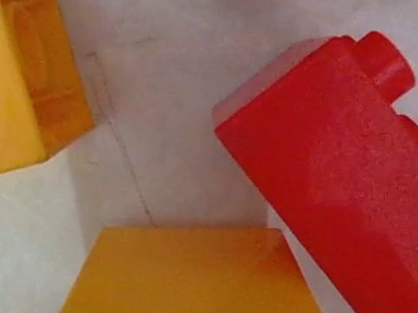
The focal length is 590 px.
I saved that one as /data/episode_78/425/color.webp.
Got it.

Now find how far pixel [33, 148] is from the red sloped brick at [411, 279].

2.1 inches

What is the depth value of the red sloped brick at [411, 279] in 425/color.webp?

3.1 inches

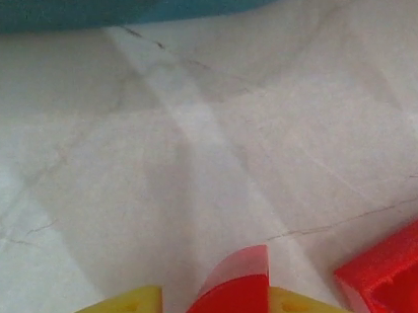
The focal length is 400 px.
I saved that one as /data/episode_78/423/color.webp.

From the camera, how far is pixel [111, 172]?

4.4 inches

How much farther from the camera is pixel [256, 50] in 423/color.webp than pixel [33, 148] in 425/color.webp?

1.7 inches

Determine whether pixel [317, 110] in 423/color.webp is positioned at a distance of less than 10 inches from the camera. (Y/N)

Y

